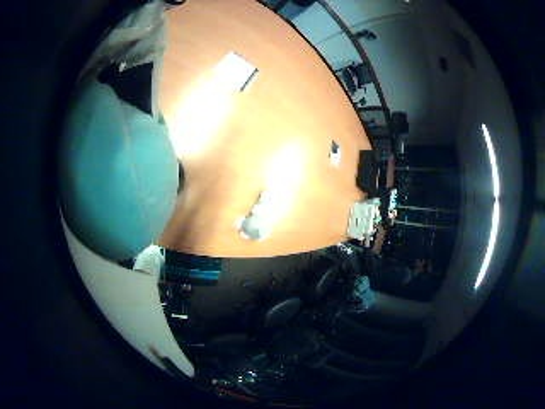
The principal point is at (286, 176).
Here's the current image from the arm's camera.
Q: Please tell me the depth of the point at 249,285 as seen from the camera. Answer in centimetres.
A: about 124 cm
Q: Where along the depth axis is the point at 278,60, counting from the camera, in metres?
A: about 0.53 m
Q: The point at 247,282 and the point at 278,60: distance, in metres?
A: about 2.12 m
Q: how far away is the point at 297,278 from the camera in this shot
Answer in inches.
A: about 72 in
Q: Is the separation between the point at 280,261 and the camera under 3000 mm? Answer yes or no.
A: yes
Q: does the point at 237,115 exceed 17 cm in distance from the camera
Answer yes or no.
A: yes
